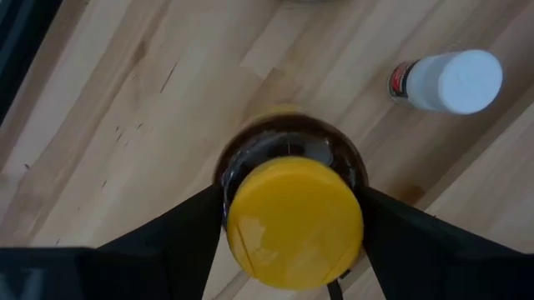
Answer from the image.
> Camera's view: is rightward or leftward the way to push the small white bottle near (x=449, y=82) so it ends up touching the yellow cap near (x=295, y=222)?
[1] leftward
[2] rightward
1
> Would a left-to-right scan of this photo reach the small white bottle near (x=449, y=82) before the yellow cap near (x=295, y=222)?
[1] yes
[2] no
2
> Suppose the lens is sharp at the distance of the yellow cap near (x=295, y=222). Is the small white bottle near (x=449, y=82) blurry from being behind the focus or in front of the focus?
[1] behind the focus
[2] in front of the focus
1
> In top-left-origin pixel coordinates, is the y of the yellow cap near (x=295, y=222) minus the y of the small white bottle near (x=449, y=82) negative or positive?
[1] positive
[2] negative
1
